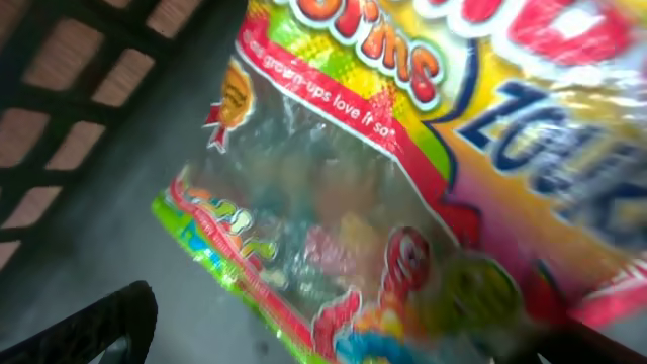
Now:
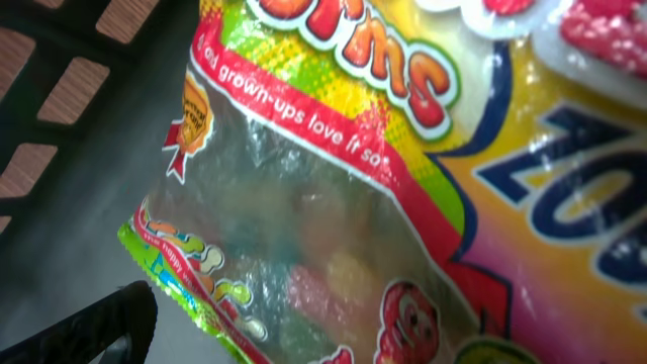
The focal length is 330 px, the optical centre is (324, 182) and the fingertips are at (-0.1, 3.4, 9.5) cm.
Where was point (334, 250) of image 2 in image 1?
[347, 208]
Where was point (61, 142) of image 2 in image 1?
[108, 122]
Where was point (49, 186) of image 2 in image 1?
[94, 163]
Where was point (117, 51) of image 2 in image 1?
[160, 45]
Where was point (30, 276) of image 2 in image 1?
[71, 242]
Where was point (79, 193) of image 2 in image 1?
[118, 171]
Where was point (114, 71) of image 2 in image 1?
[158, 62]
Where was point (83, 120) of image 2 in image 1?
[127, 104]
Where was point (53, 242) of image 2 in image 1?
[93, 214]
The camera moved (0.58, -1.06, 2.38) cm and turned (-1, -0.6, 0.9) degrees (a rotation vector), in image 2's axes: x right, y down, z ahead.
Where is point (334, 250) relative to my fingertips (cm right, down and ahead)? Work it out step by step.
In image 1: (347, 208)
Lens distortion: small
With the camera's turn undone = (347, 208) rotated by (1, 0.6, -0.9) degrees = (351, 202)
Shift in y = 202 - 250 = -48 px
Pixels from centre = 202 - 182 = 20 px
Depth = (focal length * move down - pixels from centre * move ahead) / shift = (330 * (-1.06) - 20 * 2.38) / (-48) = (-349.8 - 47.6) / (-48) = -397.4 / (-48) = 8.3 cm
Right of the camera = (x - centre x) * depth / focal length = (334 - 324) * 8.3 / 330 = 0.3 cm
Down from the camera = (y - centre y) * depth / focal length = (250 - 182) * 8.3 / 330 = 1.7 cm
Offset = (right, down, depth) - fingertips = (0.3, 1.7, 8.3) - (-0.1, 3.4, 9.5) = (0.4, -1.7, -1.2) cm
Between the fingers? no
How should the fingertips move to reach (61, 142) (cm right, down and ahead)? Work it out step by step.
In image 1: (108, 122)
Lens distortion: small
With the camera's turn undone = (108, 122) rotated by (1, 0.6, -0.9) degrees = (111, 120)
Shift in x = 111 - 61 = 50 px
Pixels from centre = 111 - 324 = -213 px
Depth = (focal length * move right - pixels from centre * move ahead) / shift = (330 * 0.58 - (-213) * 2.38) / 50 = (191.4 - (-506.94)) / 50 = 698.34 / 50 = 14.0 cm
Right of the camera ~ -11.4 cm
Down from the camera ~ -1.8 cm
Offset = (right, down, depth) - fingertips = (-11.4, -1.8, 14.0) - (-0.1, 3.4, 9.5) = (-11.3, -5.2, 4.5) cm
Between the fingers? no
